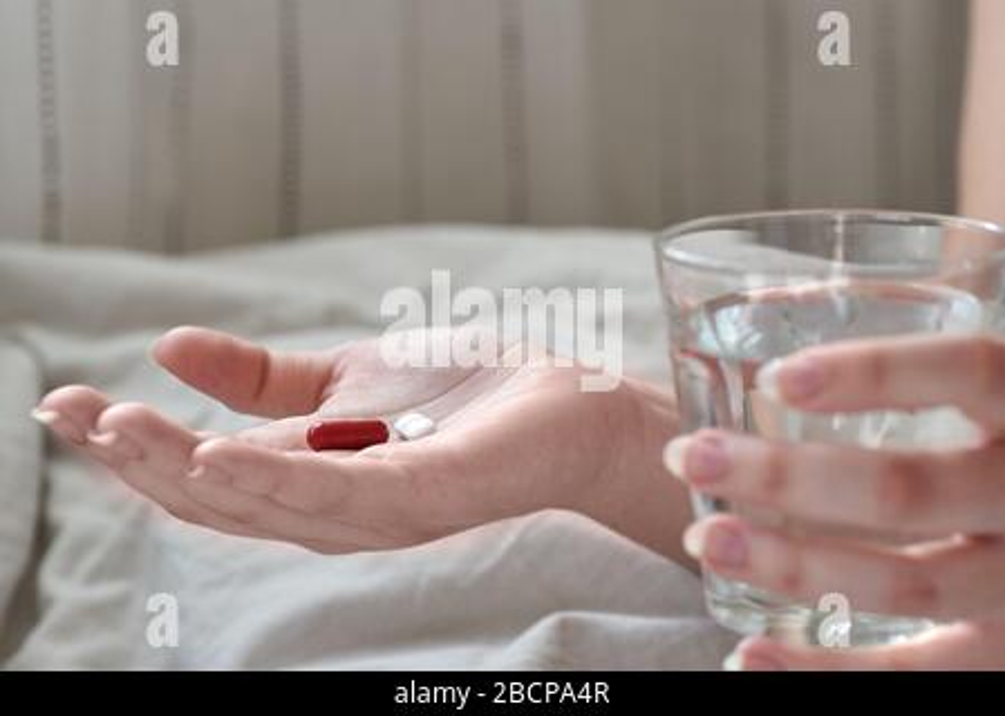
End to end, the red capsule pill near <348, 435> spans about 0.020m.
A grasp on the red capsule pill near <348, 435> requires a jaw opening of about 0.006m.
